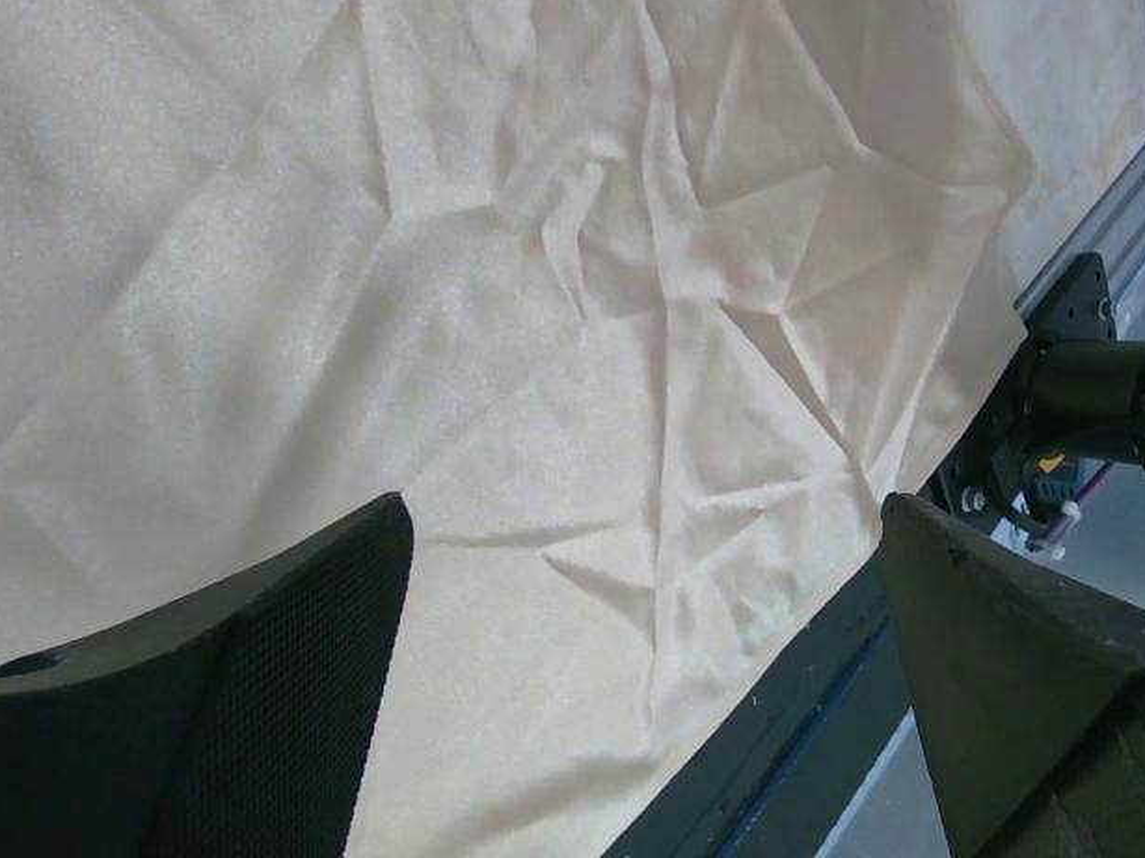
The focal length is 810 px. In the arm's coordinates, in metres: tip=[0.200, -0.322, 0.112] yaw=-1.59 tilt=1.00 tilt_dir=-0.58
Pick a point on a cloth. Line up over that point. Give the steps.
Cloth: pixel (553, 220)
Where the gripper would land: (424, 459)
Offset right in the picture ≈ 0.041 m
Offset up in the picture ≈ 0.069 m
Picture right, in the arm's axes = (cos(yaw), sin(yaw)) = (cos(-1.59), sin(-1.59)) = (-0.019, -1.000)
Picture up, in the arm's axes = (-sin(yaw), cos(yaw)) = (1.000, -0.019)
Move = offset right · picture right + offset up · picture up = 0.041 · (-0.019, -1.000) + 0.069 · (1.000, -0.019) = (0.068, -0.042) m
Goal = tip + move = (0.200, -0.322) + (0.068, -0.042) = (0.268, -0.364) m
Distance to move = √(0.068² + (-0.042)²) = 0.080 m
Lined up before the move (within 0.02 m)? 0.080 ≥ 0.02, so no
